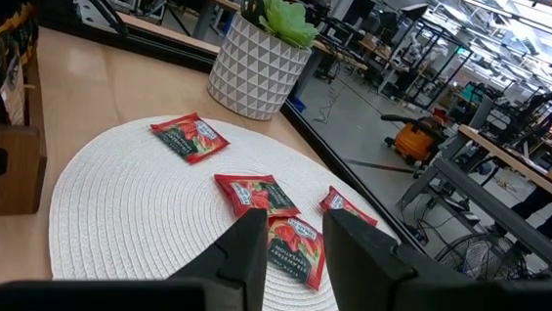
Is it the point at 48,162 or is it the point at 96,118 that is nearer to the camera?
the point at 48,162

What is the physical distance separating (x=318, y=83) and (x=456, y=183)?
256.2cm

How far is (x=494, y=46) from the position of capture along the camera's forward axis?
169.91 inches

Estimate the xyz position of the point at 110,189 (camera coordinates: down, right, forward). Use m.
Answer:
(0.027, -0.132, 0.245)

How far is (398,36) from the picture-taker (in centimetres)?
473.2

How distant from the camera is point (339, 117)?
3.88 meters

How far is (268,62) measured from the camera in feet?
1.47

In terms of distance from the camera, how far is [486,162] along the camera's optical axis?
2762 mm

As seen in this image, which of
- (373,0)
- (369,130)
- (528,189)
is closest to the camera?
(528,189)

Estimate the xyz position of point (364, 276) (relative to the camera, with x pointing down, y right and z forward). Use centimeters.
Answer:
(2.7, 2.0, 7.1)

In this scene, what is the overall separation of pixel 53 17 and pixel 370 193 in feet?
1.63

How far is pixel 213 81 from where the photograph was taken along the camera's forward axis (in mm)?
487

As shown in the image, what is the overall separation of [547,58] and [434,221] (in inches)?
116.05

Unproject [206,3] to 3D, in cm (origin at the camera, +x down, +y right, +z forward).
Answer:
(-111.6, -51.2, 230.4)

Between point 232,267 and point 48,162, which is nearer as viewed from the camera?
point 232,267

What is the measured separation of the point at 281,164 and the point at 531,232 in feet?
7.83

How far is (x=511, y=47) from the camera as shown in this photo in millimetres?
4218

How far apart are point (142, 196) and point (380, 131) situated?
13.781 feet

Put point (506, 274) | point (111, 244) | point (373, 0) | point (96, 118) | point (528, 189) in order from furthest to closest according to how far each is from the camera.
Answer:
1. point (373, 0)
2. point (528, 189)
3. point (506, 274)
4. point (96, 118)
5. point (111, 244)

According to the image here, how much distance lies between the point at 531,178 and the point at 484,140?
0.36 metres

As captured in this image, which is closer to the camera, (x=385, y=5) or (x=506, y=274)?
(x=506, y=274)

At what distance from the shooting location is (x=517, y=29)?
4.17m

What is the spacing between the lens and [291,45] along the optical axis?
45.1 centimetres
